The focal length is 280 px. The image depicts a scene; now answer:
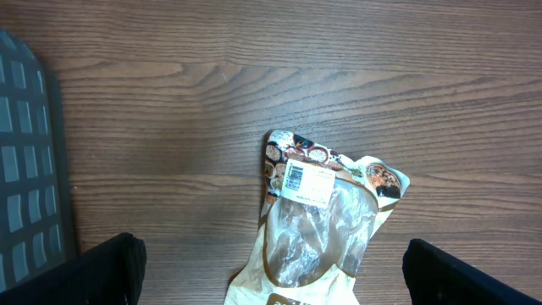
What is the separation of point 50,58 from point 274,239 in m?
0.30

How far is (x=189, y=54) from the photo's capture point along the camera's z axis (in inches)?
11.81

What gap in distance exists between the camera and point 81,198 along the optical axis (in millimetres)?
295

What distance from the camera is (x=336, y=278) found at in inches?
10.80

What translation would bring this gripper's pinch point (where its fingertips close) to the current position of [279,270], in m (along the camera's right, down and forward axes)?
(0.008, 0.088, 0.190)

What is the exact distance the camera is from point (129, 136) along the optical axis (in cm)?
29.7

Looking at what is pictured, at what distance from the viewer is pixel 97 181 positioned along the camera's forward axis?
296 millimetres

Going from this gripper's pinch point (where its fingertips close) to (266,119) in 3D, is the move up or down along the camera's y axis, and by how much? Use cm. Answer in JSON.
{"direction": "up", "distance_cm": 7.2}

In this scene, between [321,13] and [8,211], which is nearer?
[8,211]

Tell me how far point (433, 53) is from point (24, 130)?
41.9 cm

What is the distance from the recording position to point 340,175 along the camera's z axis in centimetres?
27.2

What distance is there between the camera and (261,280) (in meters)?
0.32

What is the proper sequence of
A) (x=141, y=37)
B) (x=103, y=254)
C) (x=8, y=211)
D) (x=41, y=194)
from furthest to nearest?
1. (x=141, y=37)
2. (x=41, y=194)
3. (x=8, y=211)
4. (x=103, y=254)

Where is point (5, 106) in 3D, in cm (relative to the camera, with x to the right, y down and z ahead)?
(-19.6, -3.5, 20.0)

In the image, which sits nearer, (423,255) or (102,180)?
(423,255)

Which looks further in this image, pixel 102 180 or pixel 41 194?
pixel 102 180

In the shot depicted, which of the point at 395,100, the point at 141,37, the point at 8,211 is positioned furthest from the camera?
the point at 395,100

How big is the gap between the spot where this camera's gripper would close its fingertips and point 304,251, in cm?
20.1

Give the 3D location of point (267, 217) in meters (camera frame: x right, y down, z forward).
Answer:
(-0.006, 0.069, 0.299)

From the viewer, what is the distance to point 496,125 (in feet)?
1.12

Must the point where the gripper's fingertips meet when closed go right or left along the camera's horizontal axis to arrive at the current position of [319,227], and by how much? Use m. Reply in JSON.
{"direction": "right", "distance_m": 0.048}

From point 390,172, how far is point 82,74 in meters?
0.34

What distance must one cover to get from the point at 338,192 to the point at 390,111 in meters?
0.13

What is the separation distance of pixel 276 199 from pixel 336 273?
0.09m

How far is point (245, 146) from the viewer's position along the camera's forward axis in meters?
0.31

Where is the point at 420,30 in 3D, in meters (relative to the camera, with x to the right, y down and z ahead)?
(0.176, -0.147, 0.326)

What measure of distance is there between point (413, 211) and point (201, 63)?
11.98 inches
